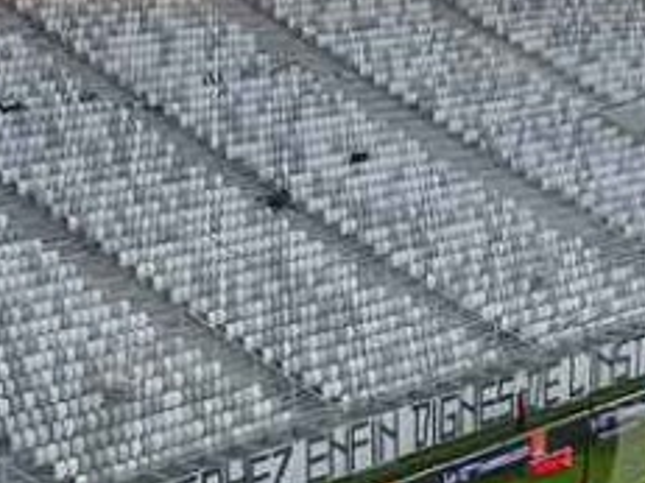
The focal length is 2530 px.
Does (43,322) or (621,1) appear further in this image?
(621,1)

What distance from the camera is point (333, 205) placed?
164ft

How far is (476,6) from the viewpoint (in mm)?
63110

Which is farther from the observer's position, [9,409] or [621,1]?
[621,1]

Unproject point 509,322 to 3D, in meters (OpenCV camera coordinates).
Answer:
(3.51, 1.53, 48.04)

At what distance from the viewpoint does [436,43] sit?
2350 inches

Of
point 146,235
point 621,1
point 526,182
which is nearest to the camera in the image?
point 146,235

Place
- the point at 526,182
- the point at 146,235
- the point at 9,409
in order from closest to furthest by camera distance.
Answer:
1. the point at 9,409
2. the point at 146,235
3. the point at 526,182

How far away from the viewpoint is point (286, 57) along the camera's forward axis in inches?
2200

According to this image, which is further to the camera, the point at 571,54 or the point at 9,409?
the point at 571,54

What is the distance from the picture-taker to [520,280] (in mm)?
49867

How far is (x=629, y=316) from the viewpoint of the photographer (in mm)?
50512

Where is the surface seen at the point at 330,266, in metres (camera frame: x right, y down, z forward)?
(0.15, 0.47, 47.44)

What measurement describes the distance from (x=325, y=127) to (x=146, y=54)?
13.2ft

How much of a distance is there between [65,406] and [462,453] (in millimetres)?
7507

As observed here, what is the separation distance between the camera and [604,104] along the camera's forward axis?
61.0m

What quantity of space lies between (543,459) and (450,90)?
17178 mm

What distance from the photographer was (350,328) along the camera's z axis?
45.3 m

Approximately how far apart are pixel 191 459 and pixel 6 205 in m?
7.70

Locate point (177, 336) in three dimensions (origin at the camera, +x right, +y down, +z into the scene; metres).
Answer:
(-2.47, 1.62, 43.04)

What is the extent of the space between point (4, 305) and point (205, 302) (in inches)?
169

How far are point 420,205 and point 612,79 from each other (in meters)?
12.9

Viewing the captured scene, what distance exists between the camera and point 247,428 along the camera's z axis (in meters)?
41.1
